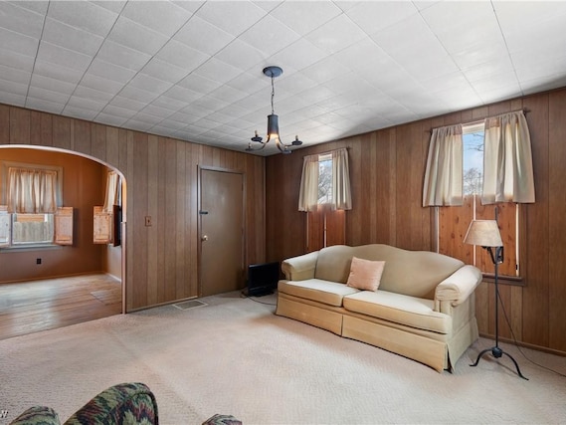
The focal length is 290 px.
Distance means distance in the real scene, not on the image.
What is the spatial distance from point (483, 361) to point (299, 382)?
184cm

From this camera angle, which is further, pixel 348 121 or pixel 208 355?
pixel 348 121

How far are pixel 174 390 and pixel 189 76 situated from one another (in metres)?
2.70

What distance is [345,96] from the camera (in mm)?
3202

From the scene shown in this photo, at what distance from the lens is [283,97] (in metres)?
3.18

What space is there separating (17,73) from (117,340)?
2.81m

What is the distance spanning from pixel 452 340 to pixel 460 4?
2651 millimetres

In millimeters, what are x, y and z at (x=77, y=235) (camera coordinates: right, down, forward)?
(-4910, 544, 6816)

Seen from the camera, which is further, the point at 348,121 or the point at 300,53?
the point at 348,121

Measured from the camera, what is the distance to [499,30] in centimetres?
213

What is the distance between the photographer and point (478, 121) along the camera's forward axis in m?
3.55

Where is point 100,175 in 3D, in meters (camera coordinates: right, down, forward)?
(-4.56, -0.92, 7.18)

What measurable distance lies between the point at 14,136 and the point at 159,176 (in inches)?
69.2

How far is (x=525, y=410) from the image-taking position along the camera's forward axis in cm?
218

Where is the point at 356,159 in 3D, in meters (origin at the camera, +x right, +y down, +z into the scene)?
(1.14, -0.82, 4.66)

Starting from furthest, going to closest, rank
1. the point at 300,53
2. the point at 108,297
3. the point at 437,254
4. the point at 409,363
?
1. the point at 108,297
2. the point at 437,254
3. the point at 409,363
4. the point at 300,53

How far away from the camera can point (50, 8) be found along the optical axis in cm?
177

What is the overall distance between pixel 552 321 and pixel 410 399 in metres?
1.97

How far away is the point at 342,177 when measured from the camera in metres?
4.73

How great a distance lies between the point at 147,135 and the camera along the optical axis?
175 inches

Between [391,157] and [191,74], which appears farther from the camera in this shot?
[391,157]

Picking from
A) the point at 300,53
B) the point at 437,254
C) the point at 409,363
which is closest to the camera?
the point at 300,53

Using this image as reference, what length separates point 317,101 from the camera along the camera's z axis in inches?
131
